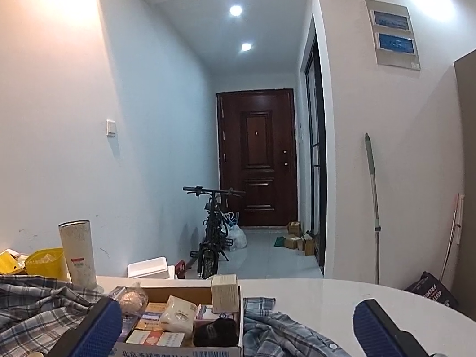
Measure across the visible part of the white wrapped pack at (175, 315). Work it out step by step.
Actual size ≈ 5.2 cm
Edges: (163, 311), (194, 323)
Apparent size = √((194 − 163)² + (323 − 311)²) = 33 px
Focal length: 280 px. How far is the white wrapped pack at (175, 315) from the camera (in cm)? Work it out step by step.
Distance = focal length × actual size ÷ apparent size = 280 × 5.2 ÷ 33 = 44.1 cm
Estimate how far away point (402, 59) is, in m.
1.272
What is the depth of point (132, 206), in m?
1.693
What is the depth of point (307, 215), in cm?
349.4
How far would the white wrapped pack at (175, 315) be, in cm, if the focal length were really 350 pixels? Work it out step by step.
Distance = focal length × actual size ÷ apparent size = 350 × 5.2 ÷ 33 = 55.2 cm
